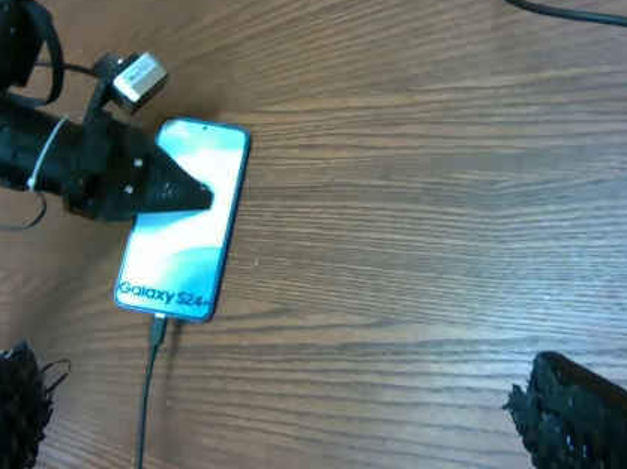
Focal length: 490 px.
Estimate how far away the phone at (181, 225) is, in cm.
40.3
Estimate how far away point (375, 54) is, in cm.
37.6
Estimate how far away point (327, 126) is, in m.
0.38
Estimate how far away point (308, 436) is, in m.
0.31
